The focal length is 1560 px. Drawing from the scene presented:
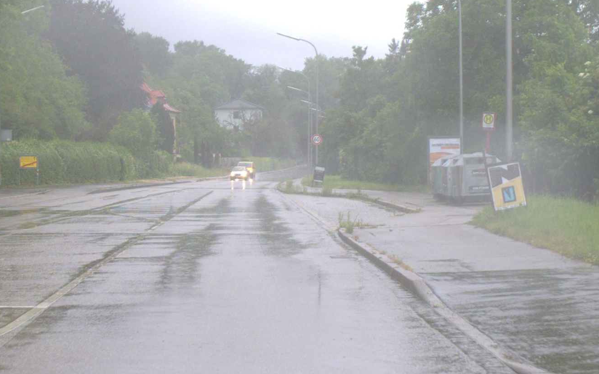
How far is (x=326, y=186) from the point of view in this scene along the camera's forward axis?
254ft

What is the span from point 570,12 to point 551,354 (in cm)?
6348

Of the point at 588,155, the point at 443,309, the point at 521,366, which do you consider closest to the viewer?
the point at 521,366

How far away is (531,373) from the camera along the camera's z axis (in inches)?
426

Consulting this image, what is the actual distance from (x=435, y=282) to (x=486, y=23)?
54575mm

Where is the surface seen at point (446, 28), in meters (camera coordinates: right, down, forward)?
(6.64, -7.12, 70.75)

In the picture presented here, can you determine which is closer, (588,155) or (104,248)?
(104,248)

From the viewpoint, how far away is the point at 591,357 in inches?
436

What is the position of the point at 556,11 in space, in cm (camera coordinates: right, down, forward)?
(1127, -766, 6876)

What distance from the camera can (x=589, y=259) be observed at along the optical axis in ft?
63.7

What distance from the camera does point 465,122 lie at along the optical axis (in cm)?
7141

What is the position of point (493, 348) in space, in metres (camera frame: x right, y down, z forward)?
(1.51, 1.25, 12.21)

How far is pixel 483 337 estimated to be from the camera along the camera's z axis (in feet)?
42.5

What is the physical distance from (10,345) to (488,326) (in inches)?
167

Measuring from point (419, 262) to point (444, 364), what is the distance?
860 cm

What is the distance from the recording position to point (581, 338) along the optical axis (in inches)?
489

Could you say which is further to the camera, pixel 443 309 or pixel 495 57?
pixel 495 57

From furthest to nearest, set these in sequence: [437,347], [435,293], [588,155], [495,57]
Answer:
[495,57] > [588,155] > [435,293] > [437,347]

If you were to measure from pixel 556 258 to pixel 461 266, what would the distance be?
1509 millimetres

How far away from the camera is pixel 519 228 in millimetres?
25832

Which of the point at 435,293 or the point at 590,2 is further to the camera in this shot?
the point at 590,2

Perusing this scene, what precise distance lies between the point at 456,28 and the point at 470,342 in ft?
193

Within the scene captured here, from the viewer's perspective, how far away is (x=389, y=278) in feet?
61.9
